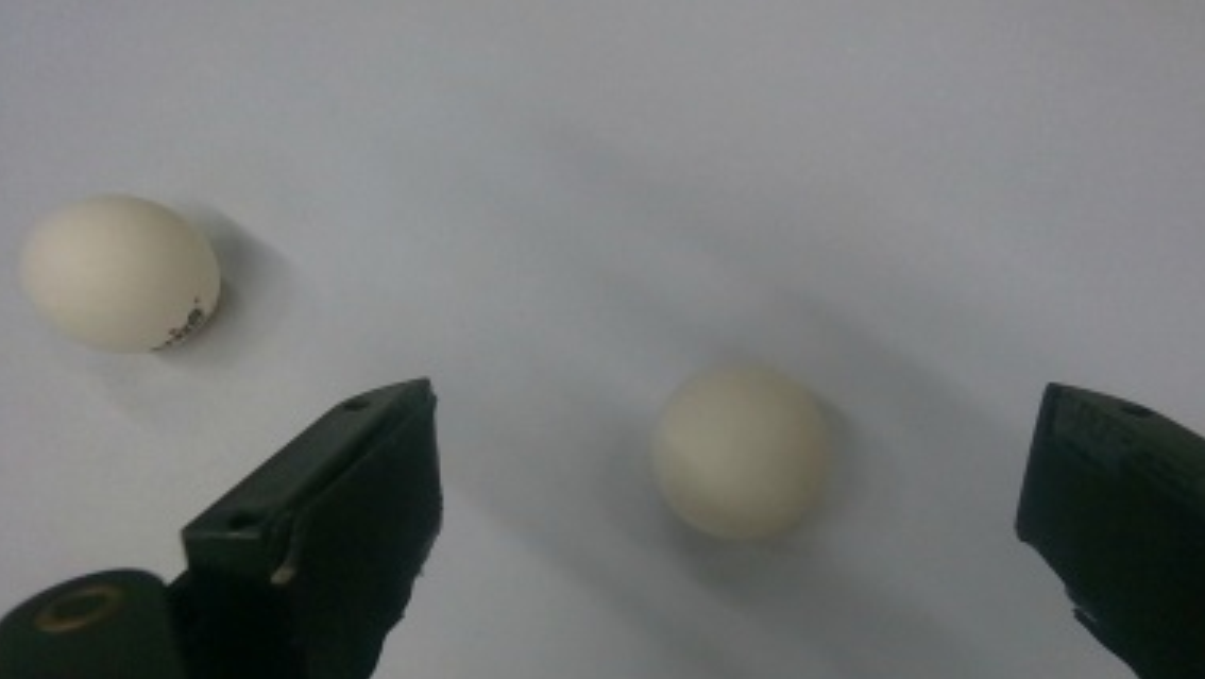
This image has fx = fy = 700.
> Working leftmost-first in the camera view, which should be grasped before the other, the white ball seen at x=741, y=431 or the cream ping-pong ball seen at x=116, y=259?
The cream ping-pong ball
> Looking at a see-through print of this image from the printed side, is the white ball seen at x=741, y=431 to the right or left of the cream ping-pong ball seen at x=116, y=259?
Right
